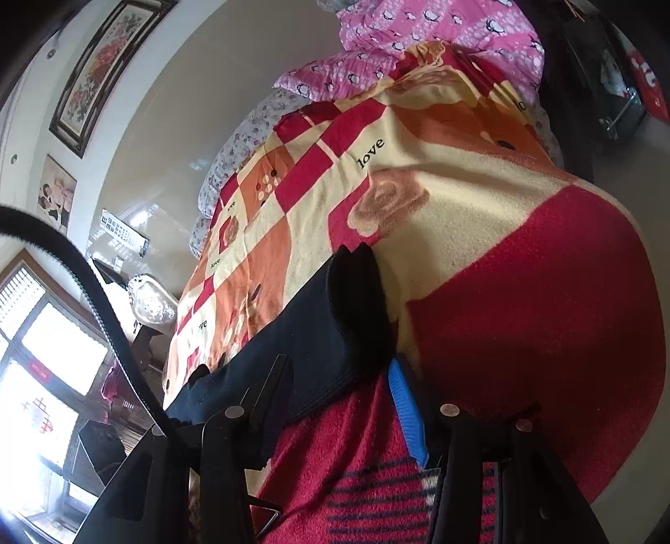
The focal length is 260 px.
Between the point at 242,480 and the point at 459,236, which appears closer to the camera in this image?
the point at 242,480

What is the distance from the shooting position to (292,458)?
5.32 inches

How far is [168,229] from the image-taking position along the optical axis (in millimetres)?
1490

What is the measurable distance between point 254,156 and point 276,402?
1085 millimetres

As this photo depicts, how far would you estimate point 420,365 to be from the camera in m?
0.12

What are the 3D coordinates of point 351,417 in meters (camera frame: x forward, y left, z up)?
(0.124, -0.007, -0.064)

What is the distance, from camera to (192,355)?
537 mm

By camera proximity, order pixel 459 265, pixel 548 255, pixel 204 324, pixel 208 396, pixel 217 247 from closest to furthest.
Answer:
pixel 548 255, pixel 459 265, pixel 208 396, pixel 204 324, pixel 217 247

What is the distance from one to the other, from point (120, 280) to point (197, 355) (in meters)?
1.97

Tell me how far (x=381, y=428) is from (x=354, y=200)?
259mm

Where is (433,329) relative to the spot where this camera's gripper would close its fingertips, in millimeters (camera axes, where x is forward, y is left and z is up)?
(-11, -45, 20)

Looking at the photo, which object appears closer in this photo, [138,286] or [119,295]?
[138,286]

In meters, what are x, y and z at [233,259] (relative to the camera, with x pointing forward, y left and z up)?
(0.510, 0.221, 0.077)

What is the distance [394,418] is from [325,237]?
226mm

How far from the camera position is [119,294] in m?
1.75

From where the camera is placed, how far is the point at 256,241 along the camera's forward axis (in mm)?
468

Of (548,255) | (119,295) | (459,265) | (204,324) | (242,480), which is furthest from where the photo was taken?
(119,295)

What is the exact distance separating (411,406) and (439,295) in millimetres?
63

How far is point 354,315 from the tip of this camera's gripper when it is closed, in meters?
0.03

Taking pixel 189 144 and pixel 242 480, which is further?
pixel 189 144

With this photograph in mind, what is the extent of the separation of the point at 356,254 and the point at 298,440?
0.13m

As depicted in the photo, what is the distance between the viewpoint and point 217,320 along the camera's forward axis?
48.6 centimetres

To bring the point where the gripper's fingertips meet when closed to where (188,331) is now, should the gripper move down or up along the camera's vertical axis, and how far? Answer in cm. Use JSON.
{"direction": "down", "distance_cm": 5.7}

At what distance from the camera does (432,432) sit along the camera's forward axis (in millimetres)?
67

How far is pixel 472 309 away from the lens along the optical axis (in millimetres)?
106

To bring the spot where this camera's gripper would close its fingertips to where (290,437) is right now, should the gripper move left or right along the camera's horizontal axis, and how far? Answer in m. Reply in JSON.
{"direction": "left", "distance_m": 0.031}

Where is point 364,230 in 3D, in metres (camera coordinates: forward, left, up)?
(0.228, -0.025, 0.060)
